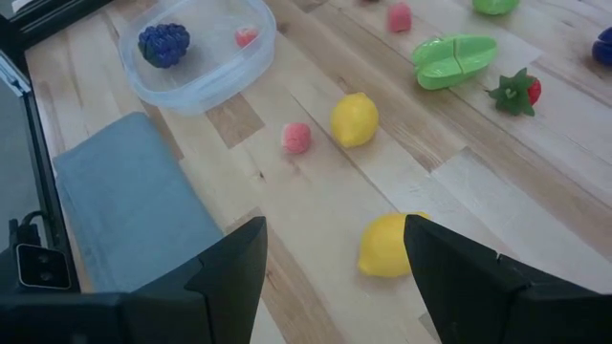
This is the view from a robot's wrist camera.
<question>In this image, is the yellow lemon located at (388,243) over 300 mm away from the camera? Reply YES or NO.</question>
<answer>NO.</answer>
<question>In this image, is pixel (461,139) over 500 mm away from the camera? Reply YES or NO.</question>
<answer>NO.</answer>
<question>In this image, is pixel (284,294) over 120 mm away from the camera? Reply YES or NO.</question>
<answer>YES.</answer>
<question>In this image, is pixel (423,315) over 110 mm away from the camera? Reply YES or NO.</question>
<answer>YES.</answer>
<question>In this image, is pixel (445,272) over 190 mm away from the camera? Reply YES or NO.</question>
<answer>NO.</answer>
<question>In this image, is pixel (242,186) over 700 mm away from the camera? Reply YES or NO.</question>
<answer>NO.</answer>
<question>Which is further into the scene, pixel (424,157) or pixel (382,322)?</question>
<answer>Pixel (424,157).</answer>
